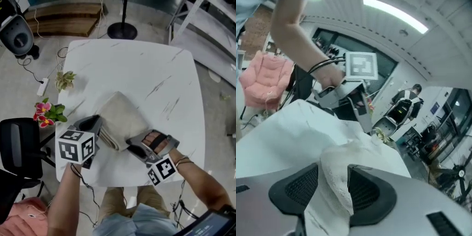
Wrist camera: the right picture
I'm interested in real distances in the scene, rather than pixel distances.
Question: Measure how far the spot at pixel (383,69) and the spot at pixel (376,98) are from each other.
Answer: 4.0 feet

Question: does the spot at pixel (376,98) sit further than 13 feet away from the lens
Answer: no

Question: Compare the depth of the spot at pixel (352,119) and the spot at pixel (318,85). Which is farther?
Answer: The spot at pixel (318,85) is farther.

